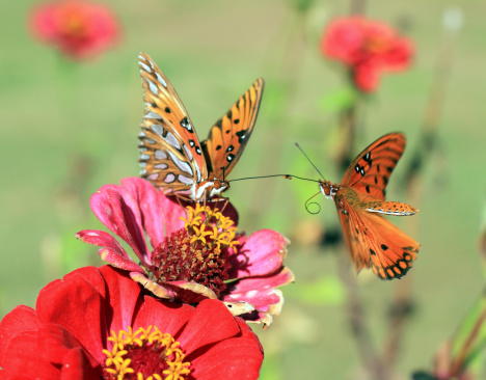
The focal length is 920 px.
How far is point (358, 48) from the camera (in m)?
0.466
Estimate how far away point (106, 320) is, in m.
0.250
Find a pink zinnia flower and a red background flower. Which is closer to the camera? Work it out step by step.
Pink zinnia flower: pixel (189, 250), depth ≈ 27.7 cm
Red background flower: pixel (366, 49), depth ≈ 47.4 cm
Comparison: 27.7 < 47.4
Closer: pink zinnia flower
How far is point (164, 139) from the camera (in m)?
0.319
